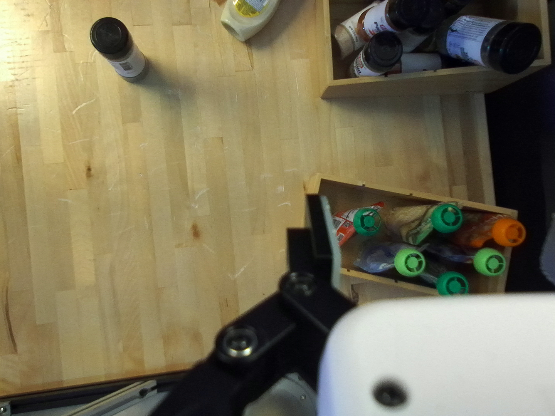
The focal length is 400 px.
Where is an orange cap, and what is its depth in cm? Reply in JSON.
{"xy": [508, 230], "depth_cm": 45.0}
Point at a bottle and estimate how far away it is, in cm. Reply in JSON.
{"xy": [110, 35], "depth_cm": 47.8}
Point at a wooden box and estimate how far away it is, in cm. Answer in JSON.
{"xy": [352, 194], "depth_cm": 60.5}
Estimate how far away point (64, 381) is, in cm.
57.0
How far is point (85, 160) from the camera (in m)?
0.578
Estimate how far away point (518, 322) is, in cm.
8.3
